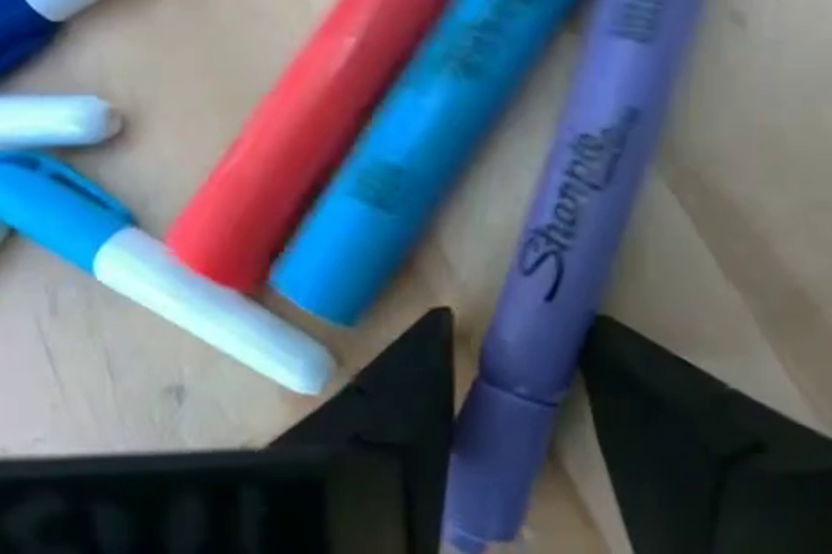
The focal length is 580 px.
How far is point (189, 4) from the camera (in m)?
0.122
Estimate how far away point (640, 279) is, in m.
0.106
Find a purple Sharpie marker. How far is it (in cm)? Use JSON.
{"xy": [570, 249], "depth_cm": 9.2}
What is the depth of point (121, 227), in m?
0.113
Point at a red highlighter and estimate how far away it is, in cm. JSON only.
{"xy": [327, 87], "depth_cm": 10.2}
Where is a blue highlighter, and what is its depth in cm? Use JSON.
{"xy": [433, 134], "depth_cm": 9.7}
